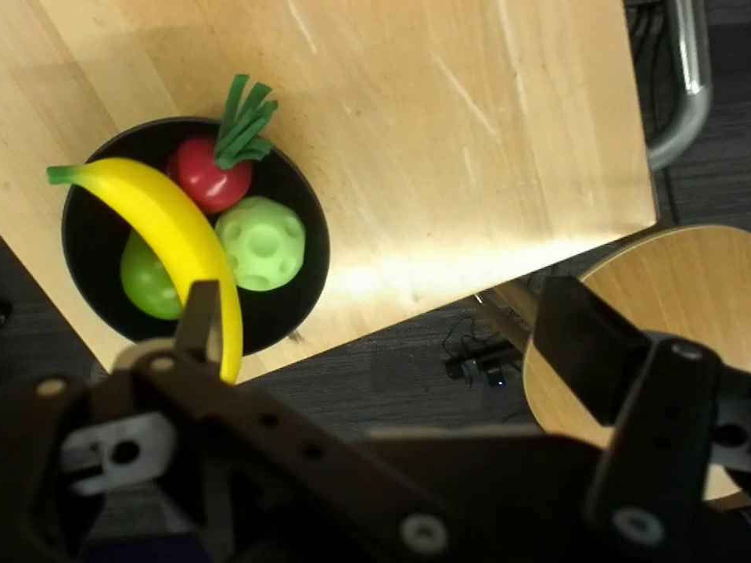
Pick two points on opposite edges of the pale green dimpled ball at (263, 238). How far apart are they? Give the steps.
Real size: about 6.1 cm
Endpoints: (247, 198), (282, 285)
Size in pixels = sqrt((282 - 247)^2 + (285 - 198)^2) = 94 px
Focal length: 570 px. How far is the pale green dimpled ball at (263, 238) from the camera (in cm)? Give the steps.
Distance = focal length * real size / size in pixels = 570 * 6.1 / 94 = 37.0 cm
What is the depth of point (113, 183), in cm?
31.8
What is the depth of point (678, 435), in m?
0.082
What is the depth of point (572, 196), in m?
0.419
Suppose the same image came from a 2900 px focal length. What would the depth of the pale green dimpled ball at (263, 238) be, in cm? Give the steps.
Distance = focal length * real size / size in pixels = 2900 * 6.1 / 94 = 188.2 cm
